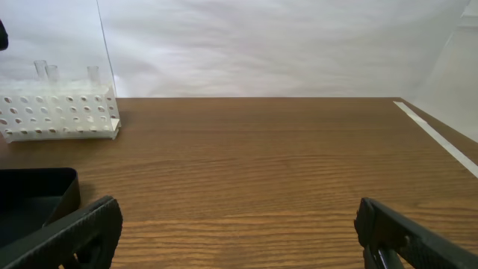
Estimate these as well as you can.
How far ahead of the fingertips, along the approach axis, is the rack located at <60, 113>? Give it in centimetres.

29.7 cm or so.

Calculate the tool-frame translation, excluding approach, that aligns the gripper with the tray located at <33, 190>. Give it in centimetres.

The gripper should go 27.0 cm to the left and 13.9 cm down.

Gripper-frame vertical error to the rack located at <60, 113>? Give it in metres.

The up/down move of the end effector in its own frame that lines it up with the rack located at <60, 113> is 0.085 m down.

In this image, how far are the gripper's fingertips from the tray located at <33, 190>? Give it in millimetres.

Close to 347 mm.

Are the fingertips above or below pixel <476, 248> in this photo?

The fingertips appear above pixel <476, 248> in the photo.

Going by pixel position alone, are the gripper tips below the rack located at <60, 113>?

Yes.

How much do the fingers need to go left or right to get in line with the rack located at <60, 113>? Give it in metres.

0.303 m to the left.

